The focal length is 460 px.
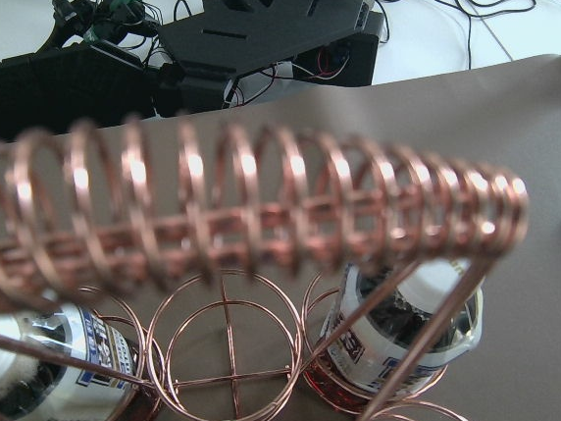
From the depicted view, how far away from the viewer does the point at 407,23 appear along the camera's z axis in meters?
0.752

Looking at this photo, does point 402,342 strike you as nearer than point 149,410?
Yes

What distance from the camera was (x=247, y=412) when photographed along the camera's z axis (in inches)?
13.28

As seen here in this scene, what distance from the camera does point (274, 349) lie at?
1.192 ft

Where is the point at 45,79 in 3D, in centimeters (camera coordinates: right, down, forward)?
(-24.8, -13.8, 47.7)

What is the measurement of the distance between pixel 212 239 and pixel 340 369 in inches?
7.30

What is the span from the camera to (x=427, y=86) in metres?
0.521

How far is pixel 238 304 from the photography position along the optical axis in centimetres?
38.1

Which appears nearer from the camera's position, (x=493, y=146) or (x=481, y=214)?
(x=481, y=214)

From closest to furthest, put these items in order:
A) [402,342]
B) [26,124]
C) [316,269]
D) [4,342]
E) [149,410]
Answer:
[4,342], [402,342], [149,410], [316,269], [26,124]

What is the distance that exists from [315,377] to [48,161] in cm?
32.9

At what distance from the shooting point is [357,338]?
20.5cm

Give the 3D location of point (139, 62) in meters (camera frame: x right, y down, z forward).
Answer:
(-0.159, -0.167, 0.515)

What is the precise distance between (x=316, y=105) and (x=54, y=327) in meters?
0.378

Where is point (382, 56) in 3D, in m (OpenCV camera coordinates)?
(0.156, -0.235, 0.705)

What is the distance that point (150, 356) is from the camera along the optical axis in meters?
0.259

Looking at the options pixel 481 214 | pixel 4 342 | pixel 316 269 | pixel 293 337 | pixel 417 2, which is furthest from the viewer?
pixel 417 2

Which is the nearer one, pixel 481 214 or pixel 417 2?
pixel 481 214

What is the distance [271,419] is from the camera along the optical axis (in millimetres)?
324

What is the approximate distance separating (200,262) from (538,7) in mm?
916

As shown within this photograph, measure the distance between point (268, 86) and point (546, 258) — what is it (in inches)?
15.25

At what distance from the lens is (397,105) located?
503mm

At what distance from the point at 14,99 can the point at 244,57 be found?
24.9 cm
